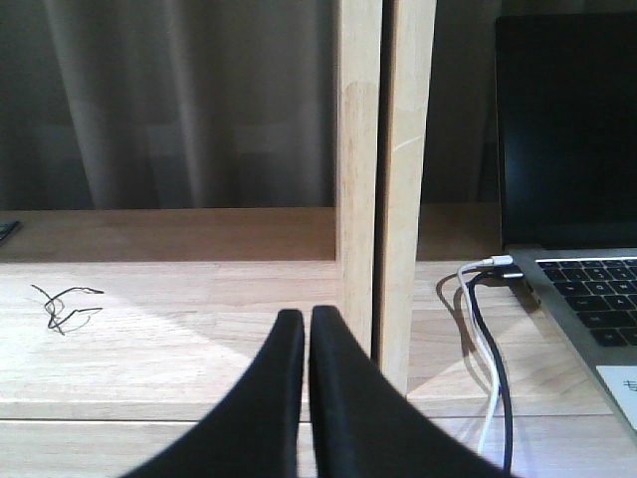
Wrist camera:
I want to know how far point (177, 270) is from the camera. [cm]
I'd estimate 46.2cm.
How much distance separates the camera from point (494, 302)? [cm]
About 40.6cm.
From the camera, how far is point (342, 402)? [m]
Looks like 0.076m.
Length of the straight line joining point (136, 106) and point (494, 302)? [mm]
About 475mm, straight-line.
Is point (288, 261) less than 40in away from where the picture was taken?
Yep.
